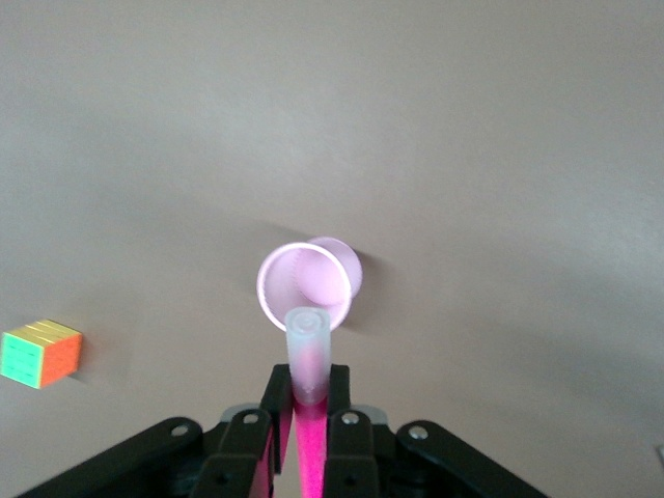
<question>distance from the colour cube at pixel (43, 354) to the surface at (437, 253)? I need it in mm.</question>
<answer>495 mm</answer>
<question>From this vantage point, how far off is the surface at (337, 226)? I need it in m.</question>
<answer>0.453 m</answer>
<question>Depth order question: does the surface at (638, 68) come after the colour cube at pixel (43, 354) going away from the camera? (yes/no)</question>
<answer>no</answer>
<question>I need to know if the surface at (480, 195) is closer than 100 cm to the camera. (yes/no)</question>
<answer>yes</answer>
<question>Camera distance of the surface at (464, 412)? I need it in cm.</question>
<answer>45.4 cm</answer>
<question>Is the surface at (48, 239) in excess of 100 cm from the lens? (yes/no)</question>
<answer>no</answer>
